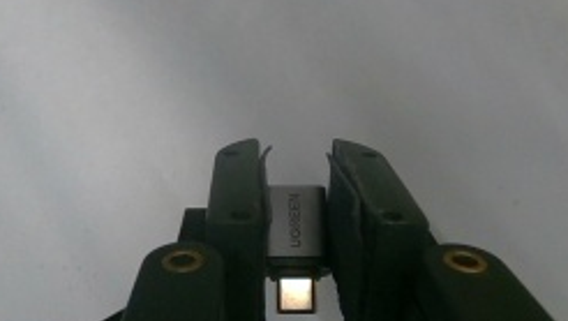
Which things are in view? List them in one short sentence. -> A dark gripper and a small grey UGREEN USB adapter are in view against a plain pale grey surface.
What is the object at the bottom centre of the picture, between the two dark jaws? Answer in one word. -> Adapter
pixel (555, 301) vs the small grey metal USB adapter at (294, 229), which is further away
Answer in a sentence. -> Between pixel (555, 301) and the small grey metal USB adapter at (294, 229), the more distant from the lens is pixel (555, 301).
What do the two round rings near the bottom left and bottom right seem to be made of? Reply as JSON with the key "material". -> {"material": "brass-coloured metal"}
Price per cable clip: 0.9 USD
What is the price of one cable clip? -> 0.9 USD
